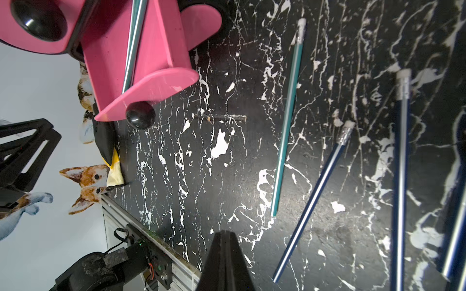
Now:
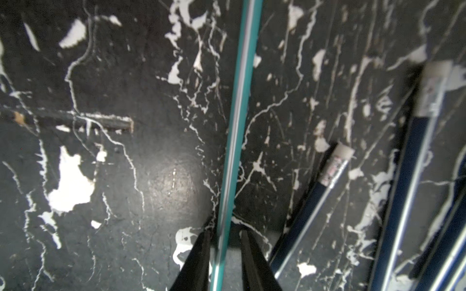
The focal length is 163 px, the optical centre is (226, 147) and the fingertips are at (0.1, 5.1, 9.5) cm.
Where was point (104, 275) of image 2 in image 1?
[225, 193]
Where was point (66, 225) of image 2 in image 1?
[214, 164]
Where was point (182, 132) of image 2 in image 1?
[265, 120]
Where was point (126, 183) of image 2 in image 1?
[240, 144]
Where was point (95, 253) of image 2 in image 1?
[223, 179]
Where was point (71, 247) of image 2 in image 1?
[215, 176]
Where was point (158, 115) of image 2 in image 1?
[256, 113]
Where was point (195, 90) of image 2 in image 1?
[272, 101]
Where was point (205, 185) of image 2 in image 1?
[274, 145]
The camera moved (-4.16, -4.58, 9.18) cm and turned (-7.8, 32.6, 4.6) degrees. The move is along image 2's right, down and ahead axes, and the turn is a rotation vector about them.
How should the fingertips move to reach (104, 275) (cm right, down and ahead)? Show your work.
Match in image 1: (225, 193)
Lens distortion: small
With the camera's turn undone = (225, 193) rotated by (7.8, -32.6, -4.6) degrees = (126, 179)
Shift in y = 179 - 275 = -96 px
Pixels from centre = 179 - 147 = 32 px
Depth = (focal length × move down - pixels from centre × move ahead) / shift = (163 × (-4.58) - 32 × 9.18) / (-96) = (-746.54 - 293.76) / (-96) = -1040.3 / (-96) = 10.8 cm
Right of the camera ≈ -8.1 cm
Down from the camera ≈ 8.0 cm
Offset = (right, down, depth) - fingertips = (-8.1, 8.0, 10.8) - (0.1, 5.1, 9.5) = (-8.2, 2.9, 1.3) cm
If I closed now, would that point be between the fingertips? no
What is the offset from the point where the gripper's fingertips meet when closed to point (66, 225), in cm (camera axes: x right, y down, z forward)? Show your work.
Match in image 1: (214, 164)
Lens distortion: small
With the camera's turn undone = (214, 164) rotated by (7.8, -32.6, -4.6) degrees = (105, 148)
Shift in y = 148 - 225 = -77 px
Pixels from centre = 148 - 147 = 1 px
Depth = (focal length × move down - pixels from centre × move ahead) / shift = (163 × (-4.58) - 1 × 9.18) / (-77) = (-746.54 - 9.18) / (-77) = -755.72 / (-77) = 9.8 cm
Right of the camera ≈ -9.7 cm
Down from the camera ≈ 4.4 cm
Offset = (right, down, depth) - fingertips = (-9.7, 4.4, 9.8) - (0.1, 5.1, 9.5) = (-9.8, -0.7, 0.3) cm
If I closed now, would that point be between the fingertips? no
